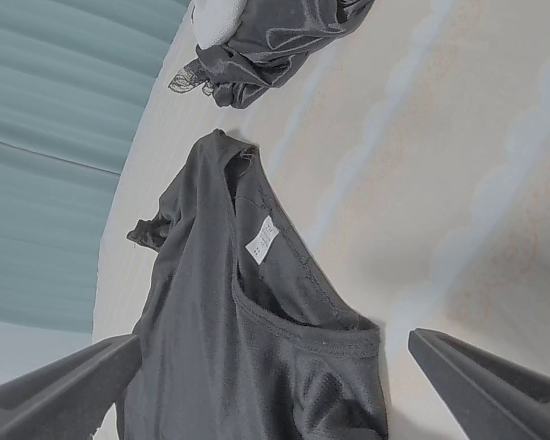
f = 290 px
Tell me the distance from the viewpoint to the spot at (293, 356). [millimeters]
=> About 167 millimeters from the camera.
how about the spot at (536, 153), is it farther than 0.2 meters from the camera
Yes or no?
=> No
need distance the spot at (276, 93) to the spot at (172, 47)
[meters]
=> It's about 0.944 meters.
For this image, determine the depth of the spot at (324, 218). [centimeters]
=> I'd say 17.6 centimeters.
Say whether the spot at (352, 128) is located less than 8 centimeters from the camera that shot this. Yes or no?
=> No
